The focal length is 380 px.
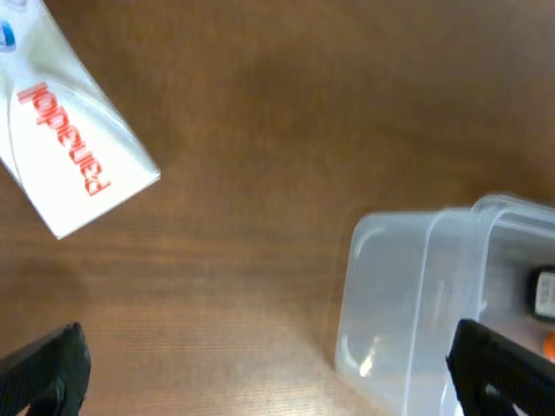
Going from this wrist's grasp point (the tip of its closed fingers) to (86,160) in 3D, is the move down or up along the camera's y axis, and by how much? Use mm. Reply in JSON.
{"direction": "up", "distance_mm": 54}

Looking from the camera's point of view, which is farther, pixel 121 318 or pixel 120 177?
pixel 121 318

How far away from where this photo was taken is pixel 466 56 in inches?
12.23

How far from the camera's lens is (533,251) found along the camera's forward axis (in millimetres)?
350

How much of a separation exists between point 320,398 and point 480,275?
0.142 meters

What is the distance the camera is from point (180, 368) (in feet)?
0.666

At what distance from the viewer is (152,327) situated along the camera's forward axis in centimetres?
19.6

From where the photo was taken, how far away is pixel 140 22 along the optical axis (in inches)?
7.62

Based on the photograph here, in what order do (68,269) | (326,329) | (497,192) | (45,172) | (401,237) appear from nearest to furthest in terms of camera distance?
(45,172), (68,269), (401,237), (326,329), (497,192)

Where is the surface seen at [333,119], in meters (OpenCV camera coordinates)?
(0.037, -0.059, 0.249)

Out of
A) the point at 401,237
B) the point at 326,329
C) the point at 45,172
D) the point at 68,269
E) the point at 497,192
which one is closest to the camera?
the point at 45,172

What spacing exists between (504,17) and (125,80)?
33.2cm

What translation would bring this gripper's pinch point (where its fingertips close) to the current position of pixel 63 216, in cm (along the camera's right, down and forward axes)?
(-8.7, -3.0, 5.9)

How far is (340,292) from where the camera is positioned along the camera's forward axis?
25.2 centimetres

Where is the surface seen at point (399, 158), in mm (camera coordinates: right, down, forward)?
(89, -36, 276)

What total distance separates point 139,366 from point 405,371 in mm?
135

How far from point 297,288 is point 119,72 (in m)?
0.159

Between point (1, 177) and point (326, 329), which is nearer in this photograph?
point (1, 177)

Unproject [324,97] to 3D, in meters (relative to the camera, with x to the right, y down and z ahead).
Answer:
(0.031, -0.072, 0.246)

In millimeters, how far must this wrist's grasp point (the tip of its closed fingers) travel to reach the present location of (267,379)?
149

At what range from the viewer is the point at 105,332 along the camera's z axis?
0.186 meters

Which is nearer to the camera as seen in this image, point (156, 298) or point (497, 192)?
point (156, 298)

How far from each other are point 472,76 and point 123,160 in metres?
0.289

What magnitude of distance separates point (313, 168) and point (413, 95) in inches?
4.18

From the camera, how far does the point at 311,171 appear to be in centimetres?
24.2

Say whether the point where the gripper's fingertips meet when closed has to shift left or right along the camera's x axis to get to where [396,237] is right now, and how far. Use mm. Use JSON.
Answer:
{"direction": "right", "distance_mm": 71}

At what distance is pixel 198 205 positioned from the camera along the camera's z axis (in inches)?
8.17
